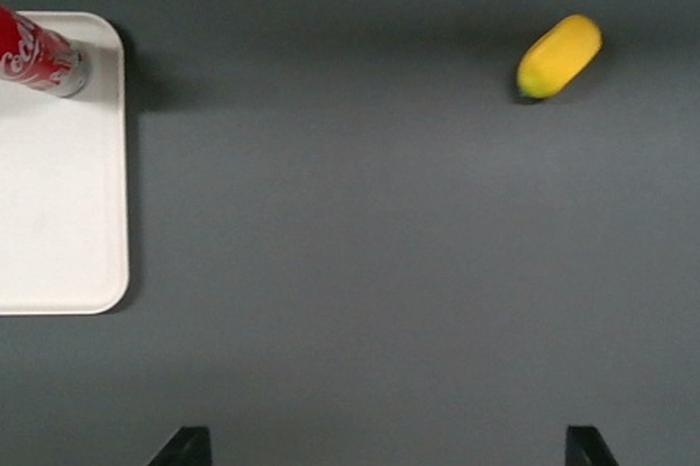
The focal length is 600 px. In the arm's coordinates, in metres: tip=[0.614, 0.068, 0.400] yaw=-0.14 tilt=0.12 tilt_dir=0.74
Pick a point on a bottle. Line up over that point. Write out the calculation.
Bottle: pixel (0, 43)
Where the gripper would land: (379, 272)
Error right in the picture ≈ -0.263 m
Error up in the picture ≈ 0.181 m
Picture right, in the arm's axes = (cos(yaw), sin(yaw)) = (cos(-0.14), sin(-0.14)) = (0.990, -0.140)
Picture up, in the arm's axes = (-sin(yaw), cos(yaw)) = (0.140, 0.990)
Move = error right × picture right + error up × picture up = -0.263 × (0.990, -0.140) + 0.181 × (0.140, 0.990) = (-0.235, 0.216) m
Goal = tip + move = (0.614, 0.068) + (-0.235, 0.216) = (0.379, 0.284) m
Distance to move = √((-0.235)² + 0.216²) = 0.319 m
Lined up already (within 0.02 m)? 0.319 ≥ 0.02, so no
